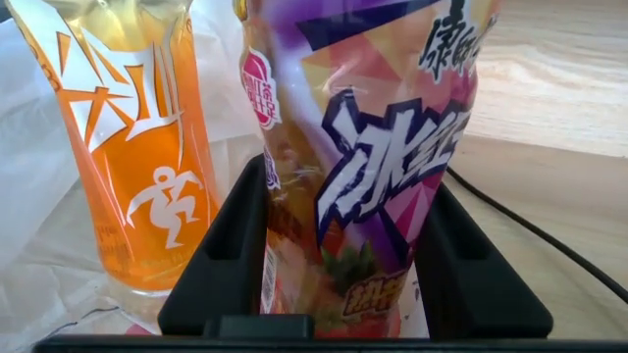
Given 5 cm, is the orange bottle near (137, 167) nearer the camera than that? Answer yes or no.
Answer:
No
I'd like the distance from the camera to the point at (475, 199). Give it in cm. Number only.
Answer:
26.0
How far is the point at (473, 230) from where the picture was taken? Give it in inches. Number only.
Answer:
3.4
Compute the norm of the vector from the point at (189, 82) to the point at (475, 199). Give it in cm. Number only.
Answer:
23.3
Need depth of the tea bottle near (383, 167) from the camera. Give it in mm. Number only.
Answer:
69
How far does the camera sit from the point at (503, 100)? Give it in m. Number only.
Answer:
0.335
